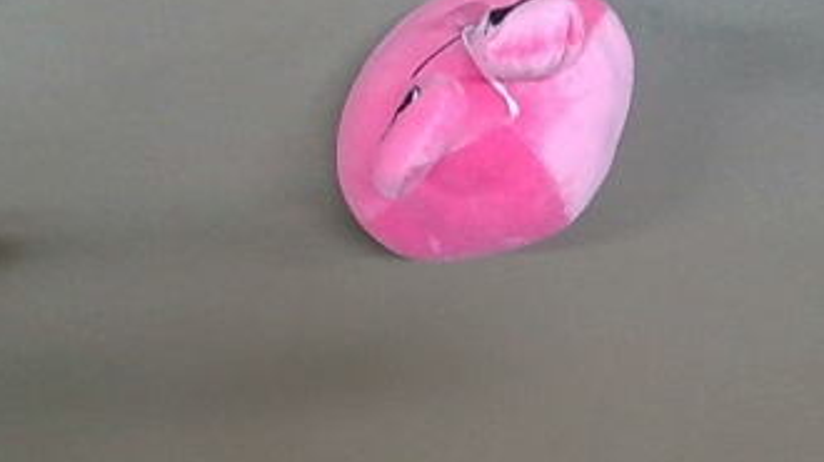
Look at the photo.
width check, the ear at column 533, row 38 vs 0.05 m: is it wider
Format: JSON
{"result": false}
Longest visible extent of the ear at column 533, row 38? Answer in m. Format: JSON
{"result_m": 0.054}
